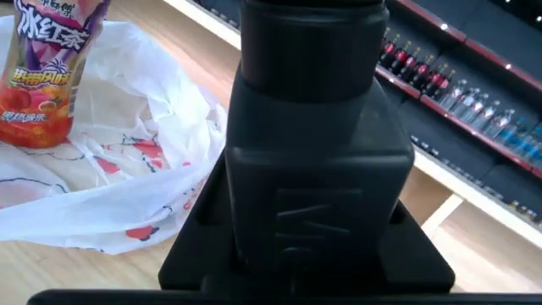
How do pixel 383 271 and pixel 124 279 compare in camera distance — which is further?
pixel 124 279

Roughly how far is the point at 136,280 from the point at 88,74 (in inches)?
10.91

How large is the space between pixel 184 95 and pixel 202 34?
0.192 m

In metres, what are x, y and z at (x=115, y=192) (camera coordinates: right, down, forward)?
(-0.119, 0.029, 0.218)

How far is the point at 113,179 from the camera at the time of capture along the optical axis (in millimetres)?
292

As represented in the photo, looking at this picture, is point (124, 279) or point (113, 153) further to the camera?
point (113, 153)

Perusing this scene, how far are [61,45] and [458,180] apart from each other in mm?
494

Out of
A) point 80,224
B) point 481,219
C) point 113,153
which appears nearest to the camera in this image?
point 80,224

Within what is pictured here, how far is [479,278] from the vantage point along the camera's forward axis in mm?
520

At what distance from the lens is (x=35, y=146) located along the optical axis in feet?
0.893

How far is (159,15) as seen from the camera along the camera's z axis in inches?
22.17

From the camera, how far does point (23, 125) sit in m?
0.257

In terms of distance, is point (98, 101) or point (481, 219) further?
point (481, 219)

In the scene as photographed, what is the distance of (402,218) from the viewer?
0.274 ft

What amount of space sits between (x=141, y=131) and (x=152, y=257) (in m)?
0.202

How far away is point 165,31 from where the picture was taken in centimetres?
56.9

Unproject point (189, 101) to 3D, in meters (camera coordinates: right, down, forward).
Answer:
(-0.117, -0.080, 0.413)

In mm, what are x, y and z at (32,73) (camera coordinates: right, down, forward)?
(-202, -71, 239)

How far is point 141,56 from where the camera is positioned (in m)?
0.377

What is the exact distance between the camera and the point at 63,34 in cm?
23.0

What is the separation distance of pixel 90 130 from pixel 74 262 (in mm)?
178

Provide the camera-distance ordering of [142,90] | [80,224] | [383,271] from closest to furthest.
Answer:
1. [383,271]
2. [80,224]
3. [142,90]

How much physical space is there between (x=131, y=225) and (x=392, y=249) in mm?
210
